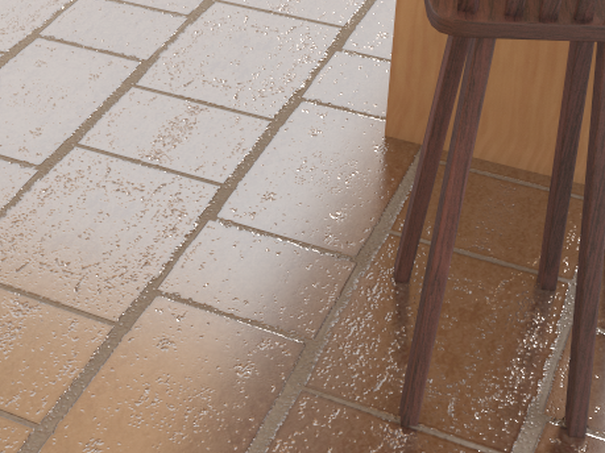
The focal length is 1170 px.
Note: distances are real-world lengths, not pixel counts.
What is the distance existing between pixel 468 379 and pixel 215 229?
67 centimetres

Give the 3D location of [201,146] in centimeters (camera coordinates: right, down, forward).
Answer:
(-25, -20, 290)

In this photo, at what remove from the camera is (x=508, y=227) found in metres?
2.69

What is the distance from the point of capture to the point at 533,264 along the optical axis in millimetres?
2597

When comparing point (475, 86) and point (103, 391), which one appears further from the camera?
point (103, 391)

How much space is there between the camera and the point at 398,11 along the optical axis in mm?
2728

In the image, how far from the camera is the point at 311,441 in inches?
86.2

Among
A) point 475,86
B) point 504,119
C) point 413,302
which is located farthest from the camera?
point 504,119

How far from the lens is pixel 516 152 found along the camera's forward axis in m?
2.84

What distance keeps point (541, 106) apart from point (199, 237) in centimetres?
84

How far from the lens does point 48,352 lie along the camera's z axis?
2.33 metres

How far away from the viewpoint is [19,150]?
113 inches

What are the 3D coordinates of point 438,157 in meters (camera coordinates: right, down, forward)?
(0.26, -0.13, 2.26)

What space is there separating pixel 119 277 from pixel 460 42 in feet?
3.02

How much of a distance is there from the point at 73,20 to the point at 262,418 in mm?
1610

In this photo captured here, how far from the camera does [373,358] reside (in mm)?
2358

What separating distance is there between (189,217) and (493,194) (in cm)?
71

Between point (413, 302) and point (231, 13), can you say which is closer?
point (413, 302)

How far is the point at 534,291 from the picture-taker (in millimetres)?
2528

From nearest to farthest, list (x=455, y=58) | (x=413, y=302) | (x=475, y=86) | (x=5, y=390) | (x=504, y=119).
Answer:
(x=475, y=86)
(x=455, y=58)
(x=5, y=390)
(x=413, y=302)
(x=504, y=119)

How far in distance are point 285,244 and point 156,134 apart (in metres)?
0.53

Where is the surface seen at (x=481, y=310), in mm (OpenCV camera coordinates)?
(368, 172, 2479)

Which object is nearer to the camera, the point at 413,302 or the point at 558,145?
the point at 558,145
